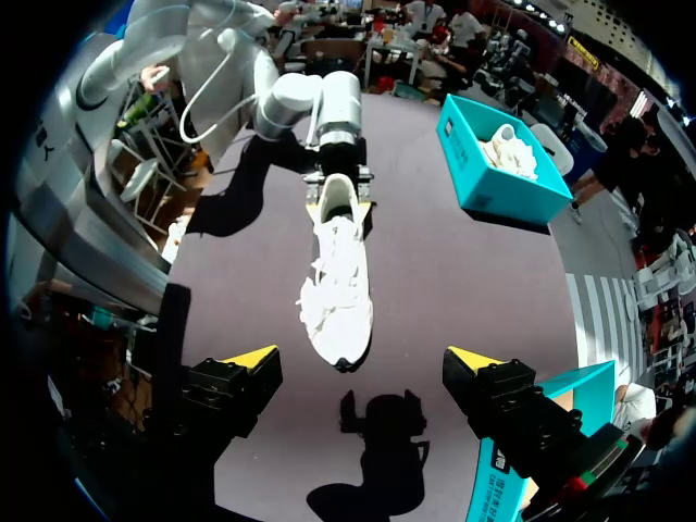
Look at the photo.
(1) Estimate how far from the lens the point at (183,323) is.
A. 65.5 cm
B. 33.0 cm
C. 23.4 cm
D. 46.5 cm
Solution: B
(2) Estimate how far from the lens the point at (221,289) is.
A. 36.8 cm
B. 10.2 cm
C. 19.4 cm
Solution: A
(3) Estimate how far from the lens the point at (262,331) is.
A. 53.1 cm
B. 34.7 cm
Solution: B
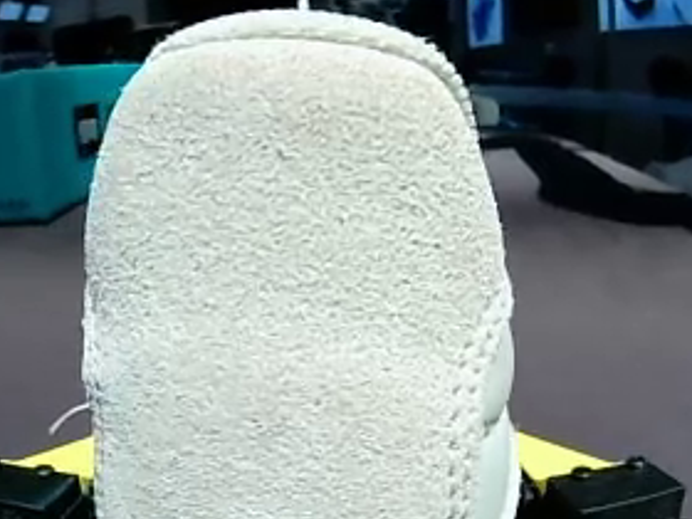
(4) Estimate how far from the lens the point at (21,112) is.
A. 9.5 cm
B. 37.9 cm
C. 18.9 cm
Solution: B
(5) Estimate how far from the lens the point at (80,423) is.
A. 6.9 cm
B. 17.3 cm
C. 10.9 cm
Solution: B
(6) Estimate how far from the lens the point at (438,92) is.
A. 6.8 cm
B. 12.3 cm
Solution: A
